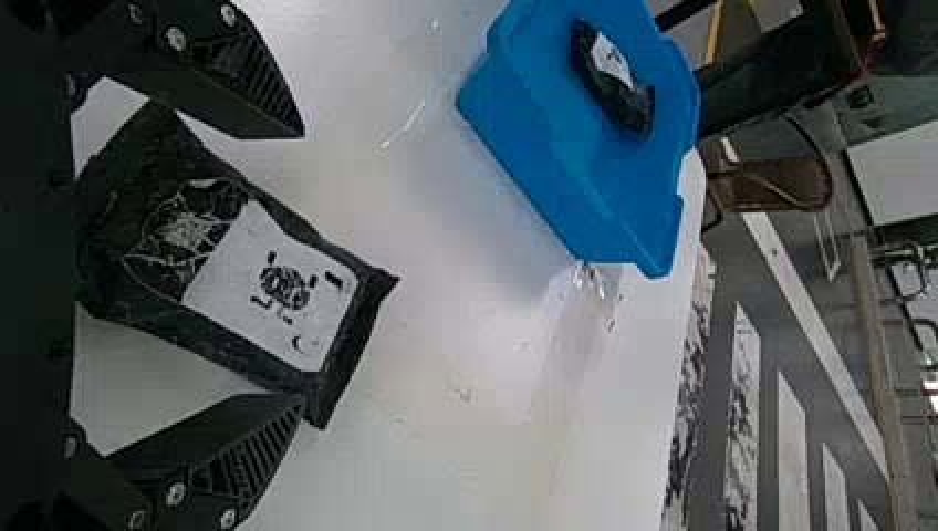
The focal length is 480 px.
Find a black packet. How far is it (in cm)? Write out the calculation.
Pixel: (209, 271)
Opposite edges: (181, 347), (259, 188)
Size in pixels = √((259 - 181)² + (347 - 188)²) = 177 px
Real size ≈ 7.8 cm
Distance = focal length · real size / size in pixels = 480 · 7.8 / 177 = 21.2 cm
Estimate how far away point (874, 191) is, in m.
8.175
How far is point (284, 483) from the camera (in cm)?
22.2
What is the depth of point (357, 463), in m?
0.250
